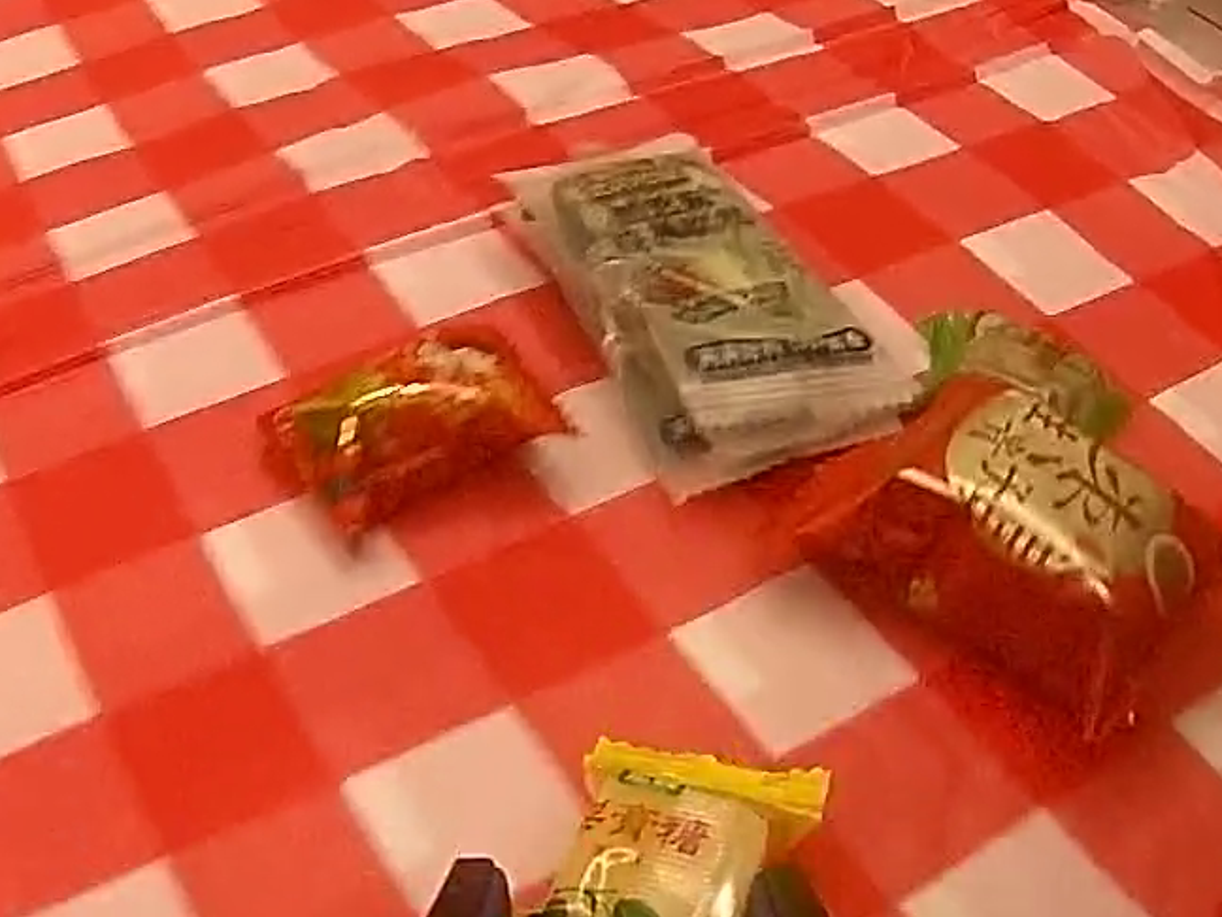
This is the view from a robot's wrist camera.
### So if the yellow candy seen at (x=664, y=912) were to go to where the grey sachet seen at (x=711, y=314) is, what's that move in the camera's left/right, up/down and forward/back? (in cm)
1.0 centimetres to the right / 8.1 centimetres up / 8.6 centimetres forward

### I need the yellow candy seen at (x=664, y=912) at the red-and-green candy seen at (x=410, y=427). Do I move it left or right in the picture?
left

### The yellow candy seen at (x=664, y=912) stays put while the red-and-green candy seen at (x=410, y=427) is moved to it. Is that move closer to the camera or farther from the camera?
closer

